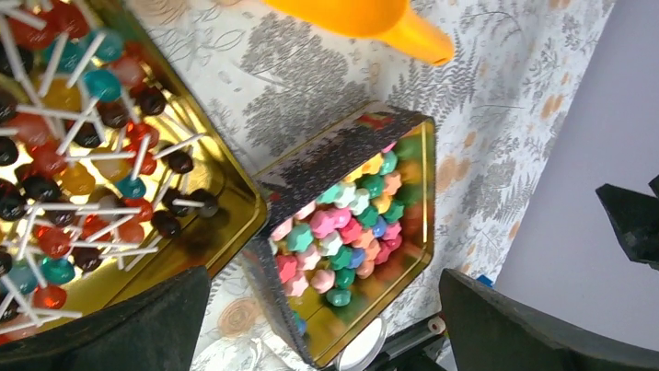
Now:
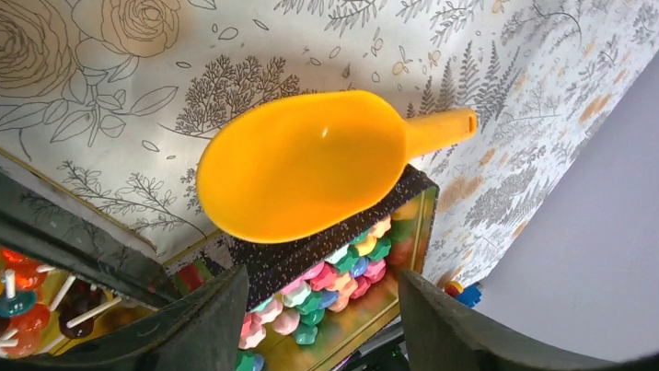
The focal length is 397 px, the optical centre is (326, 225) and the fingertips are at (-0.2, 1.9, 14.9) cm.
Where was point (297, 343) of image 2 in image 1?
[333, 306]
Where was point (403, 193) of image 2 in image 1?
[408, 123]
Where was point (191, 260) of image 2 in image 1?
[251, 186]
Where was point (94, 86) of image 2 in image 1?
[194, 23]
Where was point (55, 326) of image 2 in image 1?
[154, 227]
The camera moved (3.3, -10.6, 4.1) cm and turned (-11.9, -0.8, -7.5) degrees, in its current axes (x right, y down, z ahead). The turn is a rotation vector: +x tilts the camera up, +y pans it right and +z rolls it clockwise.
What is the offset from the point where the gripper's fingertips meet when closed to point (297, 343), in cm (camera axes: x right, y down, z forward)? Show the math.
In image 1: (333, 306)
Lens distortion: small
With the camera's turn undone = (333, 306) rotated by (11.9, 0.8, 7.5) degrees = (333, 223)
Parallax in y = 223 - 343 = -120 px
Pixels from centre = 223 - 225 = -2 px
Depth = (focal length × move down - pixels from centre × move ahead) / parallax = (397 × (-10.6) - (-2) × 4.1) / (-120) = (-4208.2 - (-8.2)) / (-120) = -4200 / (-120) = 35.0 cm
Right of the camera = (x - centre x) × depth / focal length = (297 - 326) × 35.0 / 397 = -2.6 cm
Down from the camera = (y - centre y) × depth / focal length = (343 - 225) × 35.0 / 397 = 10.4 cm
Offset = (right, down, depth) - fingertips = (-2.6, 10.4, 35.0) - (-0.2, 1.9, 14.9) = (-2.4, 8.5, 20.1) cm
Between the fingers? no
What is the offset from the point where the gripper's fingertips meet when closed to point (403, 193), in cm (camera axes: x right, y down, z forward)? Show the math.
In image 1: (408, 123)
Lens distortion: small
With the camera's turn undone = (408, 123) rotated by (11.9, 0.8, 7.5) degrees = (440, 42)
Parallax in y = 42 - 193 = -151 px
Pixels from centre = 42 - 225 = -183 px
Depth = (focal length × move down - pixels from centre × move ahead) / parallax = (397 × (-10.6) - (-183) × 4.1) / (-151) = (-4208.2 - (-750.3)) / (-151) = -3457.9 / (-151) = 22.9 cm
Right of the camera = (x - centre x) × depth / focal length = (403 - 326) × 22.9 / 397 = 4.4 cm
Down from the camera = (y - centre y) × depth / focal length = (193 - 225) × 22.9 / 397 = -1.8 cm
Offset = (right, down, depth) - fingertips = (4.4, -1.8, 22.9) - (-0.2, 1.9, 14.9) = (4.6, -3.7, 8.0) cm
Between the fingers? no
